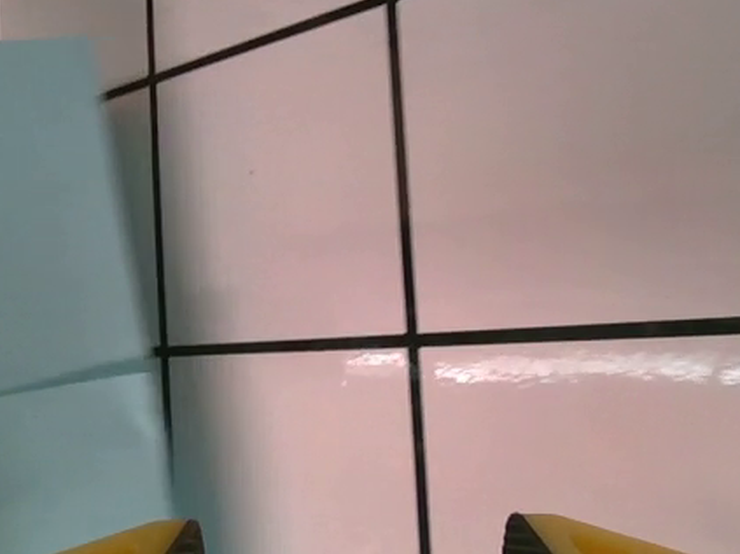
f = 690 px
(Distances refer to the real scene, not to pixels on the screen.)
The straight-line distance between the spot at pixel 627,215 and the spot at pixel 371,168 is 73 mm.
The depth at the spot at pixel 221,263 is 233 mm.
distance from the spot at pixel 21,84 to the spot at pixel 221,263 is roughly 85 mm
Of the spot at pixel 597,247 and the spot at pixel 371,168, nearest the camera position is the spot at pixel 597,247.
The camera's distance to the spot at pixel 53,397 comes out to 209 mm.
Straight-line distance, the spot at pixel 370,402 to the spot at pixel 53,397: 99 mm.
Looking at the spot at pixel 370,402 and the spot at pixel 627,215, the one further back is the spot at pixel 370,402.
